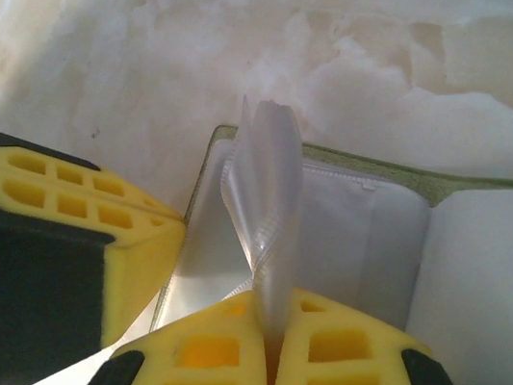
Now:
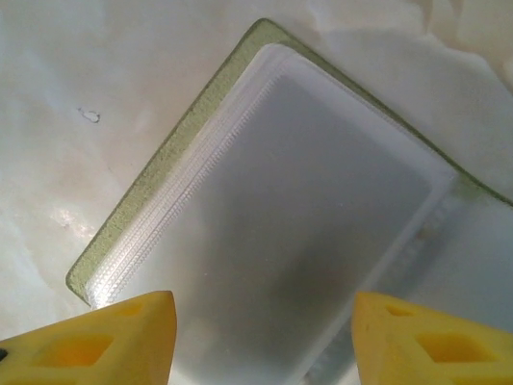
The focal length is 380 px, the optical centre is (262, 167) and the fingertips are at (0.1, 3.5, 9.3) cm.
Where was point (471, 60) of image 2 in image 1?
[471, 99]
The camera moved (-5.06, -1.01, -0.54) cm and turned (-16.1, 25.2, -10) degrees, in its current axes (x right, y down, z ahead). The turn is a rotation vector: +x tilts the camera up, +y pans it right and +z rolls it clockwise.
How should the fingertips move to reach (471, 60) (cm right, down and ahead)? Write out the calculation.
Same point in image 1: (471, 99)
Lens distortion: small
Without the rotation = (471, 99) rotated by (16.1, -25.2, 10) degrees = (310, 19)
Shift in x = 310 - 471 = -161 px
Pixels from centre = 310 - 262 = 48 px
Depth = (focal length · move right - pixels from centre · move ahead) / shift = (380 · (-5.06) - 48 · (-0.54)) / (-161) = (-1922.8 - (-25.92)) / (-161) = -1896.88 / (-161) = 11.8 cm
Right of the camera = (x - centre x) · depth / focal length = (471 - 262) · 11.8 / 380 = 6.5 cm
Down from the camera = (y - centre y) · depth / focal length = (60 - 167) · 11.8 / 380 = -3.3 cm
From the fingertips = (right, down, depth) - fingertips = (6.5, -3.3, 11.8) - (0.1, 3.5, 9.3) = (6.4, -6.8, 2.5) cm
Would closing now pinch that exact spot? no
